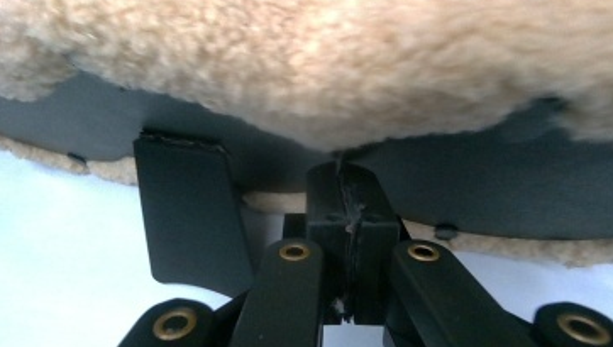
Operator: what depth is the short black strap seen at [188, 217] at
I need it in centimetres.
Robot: About 13.6cm
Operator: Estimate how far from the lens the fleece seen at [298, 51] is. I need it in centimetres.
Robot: About 6.6cm
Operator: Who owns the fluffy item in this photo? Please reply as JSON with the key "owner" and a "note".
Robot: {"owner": null, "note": "The photo can't tell me who owns it."}
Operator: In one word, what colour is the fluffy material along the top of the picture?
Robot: Tan
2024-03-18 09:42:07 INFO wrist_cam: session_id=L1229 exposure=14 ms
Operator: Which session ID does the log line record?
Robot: The log line records session ID L1229.
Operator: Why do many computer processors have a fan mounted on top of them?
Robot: The fan moves heat away so the processor doesn't overheat.
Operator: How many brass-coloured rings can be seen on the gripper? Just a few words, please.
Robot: Four brass-coloured rings
